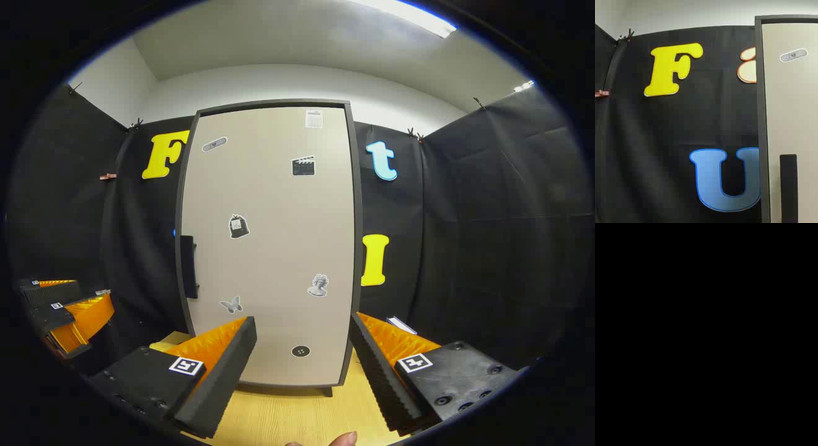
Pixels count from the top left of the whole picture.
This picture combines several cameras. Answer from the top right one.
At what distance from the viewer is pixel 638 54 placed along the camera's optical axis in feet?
3.471

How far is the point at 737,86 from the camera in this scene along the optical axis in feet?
2.969

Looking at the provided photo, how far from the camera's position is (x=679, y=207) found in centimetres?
79.2

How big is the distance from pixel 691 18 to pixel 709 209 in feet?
3.739

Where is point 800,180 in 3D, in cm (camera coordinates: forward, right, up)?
(31.6, 16.2, -13.6)

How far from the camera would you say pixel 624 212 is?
82.3 cm

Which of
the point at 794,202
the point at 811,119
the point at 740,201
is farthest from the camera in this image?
the point at 740,201

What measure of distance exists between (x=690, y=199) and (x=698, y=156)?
211 millimetres

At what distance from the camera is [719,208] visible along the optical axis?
75.2 cm

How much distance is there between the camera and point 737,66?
94.2 cm

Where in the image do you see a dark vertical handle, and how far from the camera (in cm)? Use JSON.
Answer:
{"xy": [789, 190], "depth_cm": 29.8}

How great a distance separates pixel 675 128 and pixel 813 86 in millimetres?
647

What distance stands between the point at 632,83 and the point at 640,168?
464 mm

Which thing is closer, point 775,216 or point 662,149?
point 775,216

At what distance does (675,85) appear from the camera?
3.129 feet

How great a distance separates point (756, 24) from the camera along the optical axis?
44.9 centimetres

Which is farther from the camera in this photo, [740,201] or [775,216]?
[740,201]

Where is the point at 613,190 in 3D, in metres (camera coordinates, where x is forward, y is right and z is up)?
(0.849, -0.461, -0.383)
